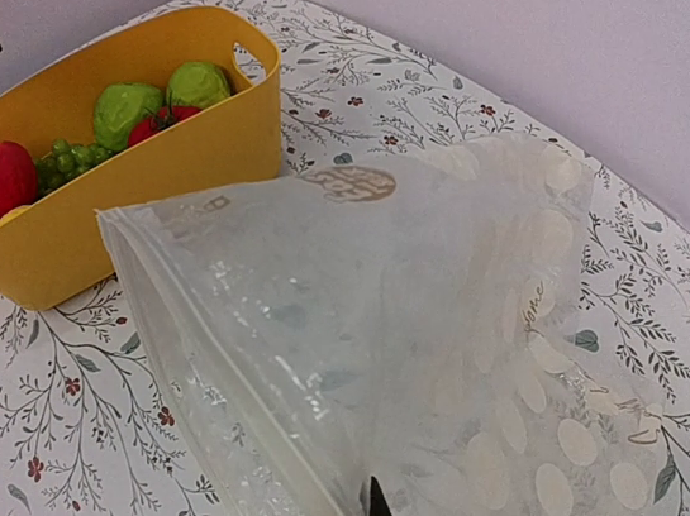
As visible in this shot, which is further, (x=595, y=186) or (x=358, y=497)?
(x=595, y=186)

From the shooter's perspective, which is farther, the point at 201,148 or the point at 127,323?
the point at 127,323

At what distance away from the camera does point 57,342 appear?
0.30 m

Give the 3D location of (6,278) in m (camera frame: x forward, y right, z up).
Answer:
(0.250, -0.249, -0.013)

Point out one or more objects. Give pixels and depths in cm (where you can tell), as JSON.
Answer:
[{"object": "worktop", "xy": [44, 477], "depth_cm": 23.6}, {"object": "zip-top bag", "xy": [360, 338]}]

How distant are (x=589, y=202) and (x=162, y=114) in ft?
1.33

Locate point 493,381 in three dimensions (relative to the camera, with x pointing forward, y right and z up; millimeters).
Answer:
(270, 99, -82)

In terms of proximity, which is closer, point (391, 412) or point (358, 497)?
point (358, 497)

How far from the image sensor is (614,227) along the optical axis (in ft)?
1.15

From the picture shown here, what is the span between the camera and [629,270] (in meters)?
0.33

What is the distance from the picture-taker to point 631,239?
1.126 feet

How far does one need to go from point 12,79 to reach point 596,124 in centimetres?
89.0

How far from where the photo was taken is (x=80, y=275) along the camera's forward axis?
0.29 m

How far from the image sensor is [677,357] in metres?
0.28

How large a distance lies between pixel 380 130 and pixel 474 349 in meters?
0.24

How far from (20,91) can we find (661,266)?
637 mm

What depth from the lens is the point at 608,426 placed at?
0.25 meters

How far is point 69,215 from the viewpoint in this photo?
248 millimetres
